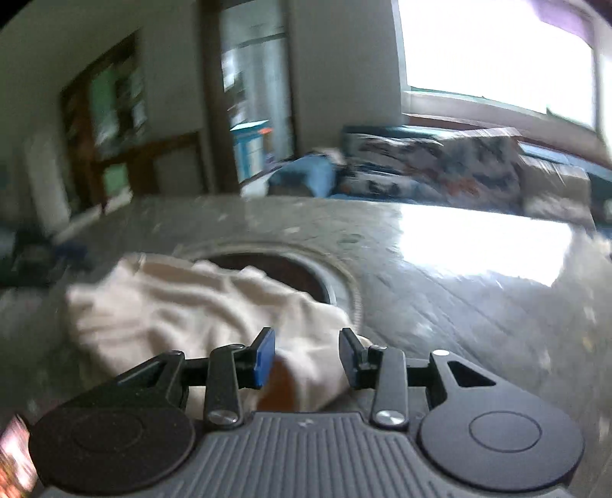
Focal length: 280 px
### Pick the farther one: the spot at (232, 188) or the spot at (88, 181).
The spot at (88, 181)

### Please tell me whether the spot at (390, 70) or the spot at (137, 95) is farther from the camera.
The spot at (137, 95)

### The spot at (262, 186) and the spot at (316, 94): which is further from the camera?
The spot at (262, 186)

### Tell me the distance from the viewpoint to the spot at (240, 146).
About 3.00 meters

### Could you work out the distance between the spot at (88, 181) and the spot at (316, 94)?
About 3.47 meters

### How much distance lies between the spot at (240, 146) and the spot at (232, 188), point to point?
About 0.70 meters

